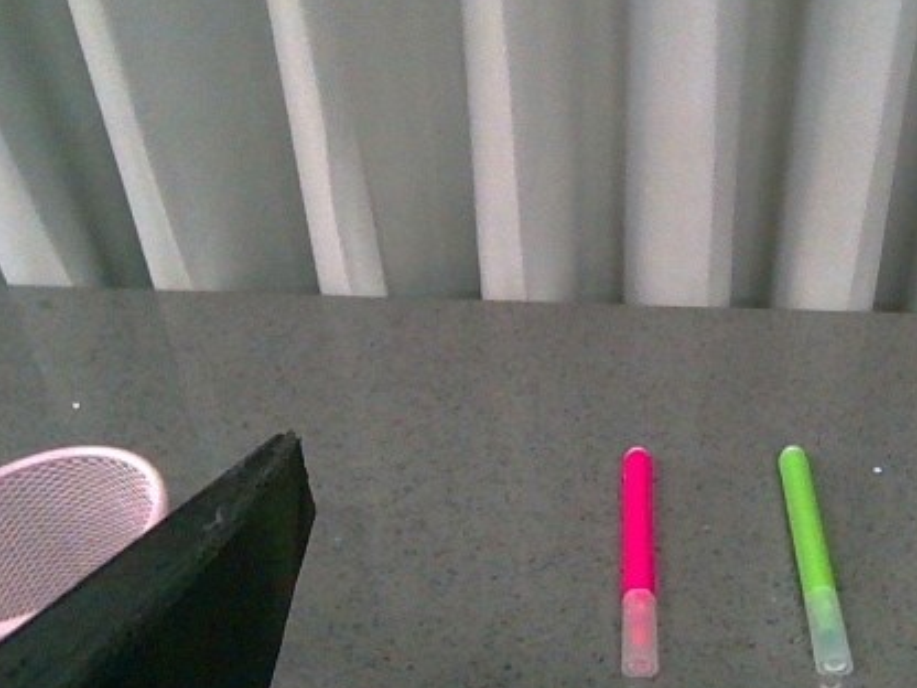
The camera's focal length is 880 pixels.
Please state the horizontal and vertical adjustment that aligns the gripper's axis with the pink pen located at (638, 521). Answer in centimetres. In the gripper's own frame, pointing the fingers straight at the pink pen located at (638, 521) calls for a shift of 1.9 centimetres right and 26.6 centimetres down.
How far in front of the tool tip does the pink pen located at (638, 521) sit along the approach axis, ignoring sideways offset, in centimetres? Roughly 24.6 centimetres.
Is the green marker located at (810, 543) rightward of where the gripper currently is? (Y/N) Y
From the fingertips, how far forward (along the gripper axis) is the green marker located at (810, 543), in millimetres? Estimated 231 millimetres.
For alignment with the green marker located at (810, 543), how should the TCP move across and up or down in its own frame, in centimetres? Move the gripper 10.3 centimetres right and 26.5 centimetres down.
